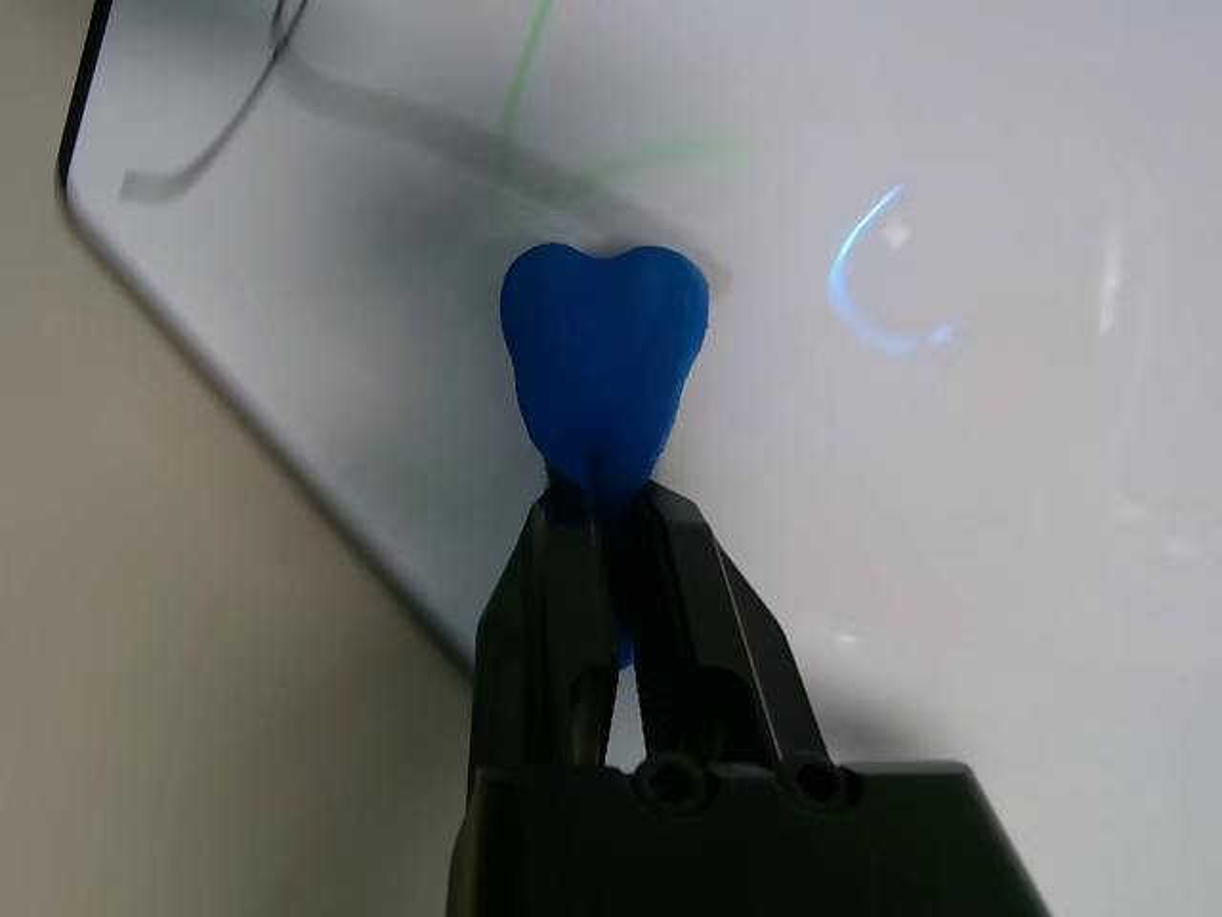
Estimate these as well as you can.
Query: For a 1.3 centimeters opening, is the blue eraser narrow enough?
Result: no
Query: distance camera the blue eraser
Roughly is fine.
Result: 12 centimeters
Query: Give me a length estimate for the blue eraser. Roughly is fine.
Result: 4 centimeters
